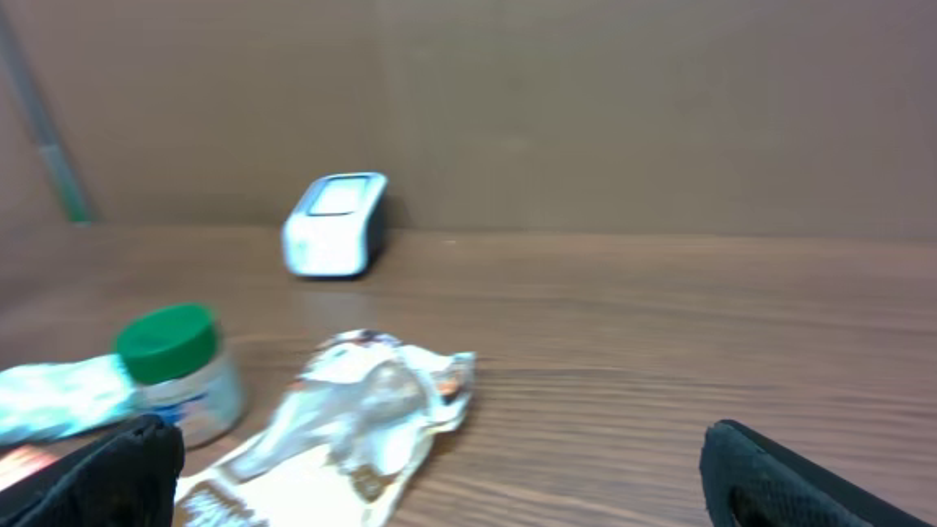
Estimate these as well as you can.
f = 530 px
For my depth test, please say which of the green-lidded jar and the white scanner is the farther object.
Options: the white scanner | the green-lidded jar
the white scanner
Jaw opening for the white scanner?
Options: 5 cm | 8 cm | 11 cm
11 cm
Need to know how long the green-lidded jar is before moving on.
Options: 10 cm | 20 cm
10 cm
